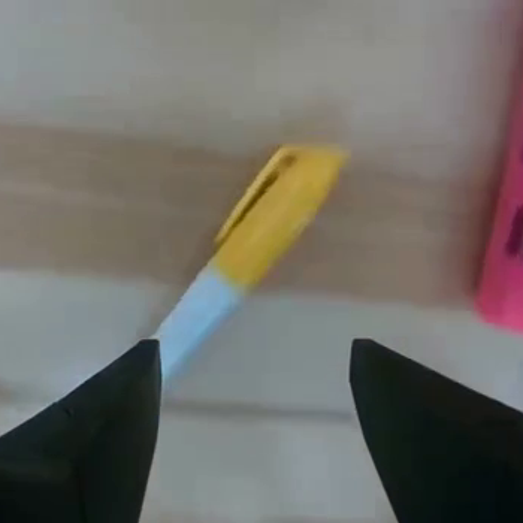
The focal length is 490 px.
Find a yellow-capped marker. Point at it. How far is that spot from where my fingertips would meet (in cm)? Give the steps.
Where the fingertips would meet: at (256, 355), depth ≈ 10.9 cm
Yellow-capped marker: at (256, 241), depth ≈ 11.3 cm
Forward = object depth - fingertip depth = 11.3 - 10.9 = 0.4 cm
Right of the fingertips ≈ 0.1 cm
Down from the fingertips ≈ -2.6 cm
Distance = √(forward² + right² + down²) = √(0.4² + 0.1² + (-2.6)²) = 2.6 cm
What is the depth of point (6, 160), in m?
0.107
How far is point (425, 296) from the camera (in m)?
0.129
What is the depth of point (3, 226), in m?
0.114
